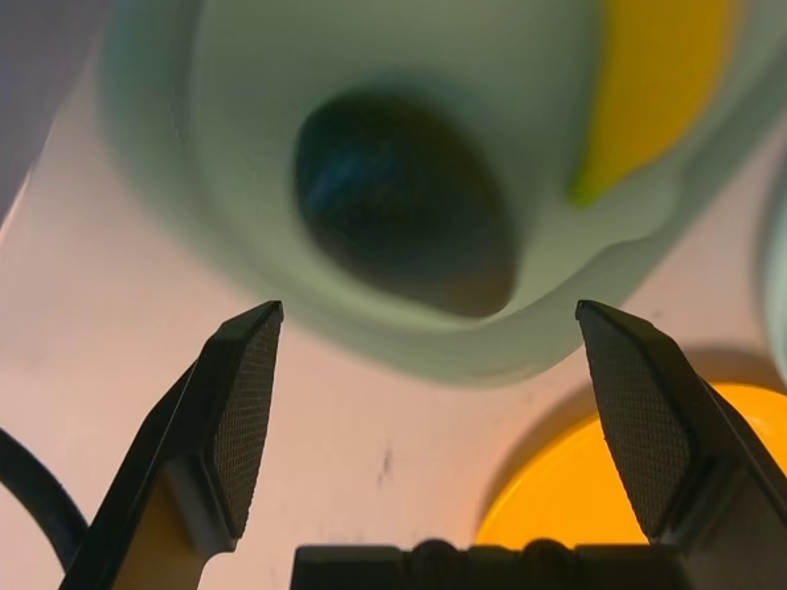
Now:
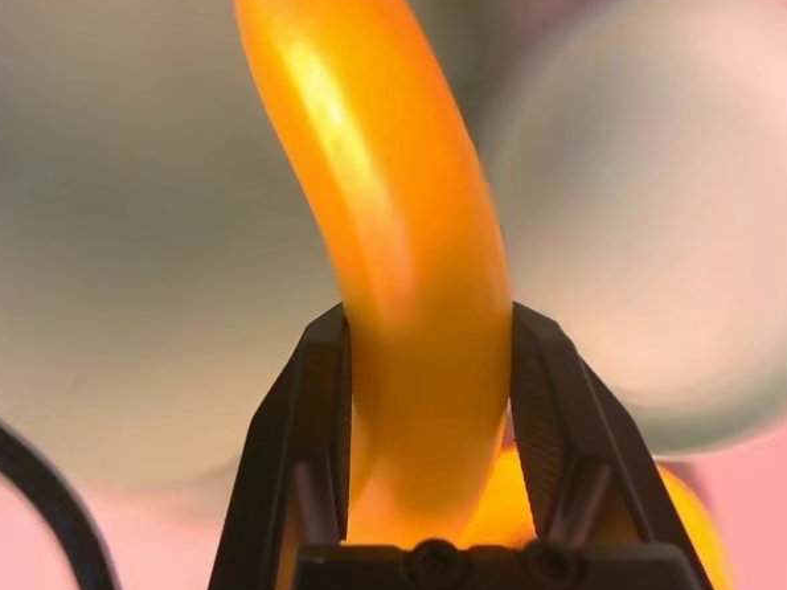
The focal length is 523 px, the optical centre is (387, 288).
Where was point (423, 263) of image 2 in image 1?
out of view
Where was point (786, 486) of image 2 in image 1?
out of view
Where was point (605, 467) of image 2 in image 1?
on the gripper
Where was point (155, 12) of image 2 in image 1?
out of view
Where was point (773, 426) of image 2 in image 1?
out of view
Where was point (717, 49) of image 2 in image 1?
out of view
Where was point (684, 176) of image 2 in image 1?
out of view
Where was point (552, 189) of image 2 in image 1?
out of view
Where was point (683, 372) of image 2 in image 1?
out of view
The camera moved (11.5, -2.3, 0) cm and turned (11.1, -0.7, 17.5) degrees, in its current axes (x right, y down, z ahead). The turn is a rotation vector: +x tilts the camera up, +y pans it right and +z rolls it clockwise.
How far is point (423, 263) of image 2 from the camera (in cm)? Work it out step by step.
In image 1: out of view, so can't triangulate
Depth by eye ~ 10.1 cm
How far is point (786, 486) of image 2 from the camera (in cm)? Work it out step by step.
In image 1: out of view, so can't triangulate
Depth by eye ~ 25.8 cm
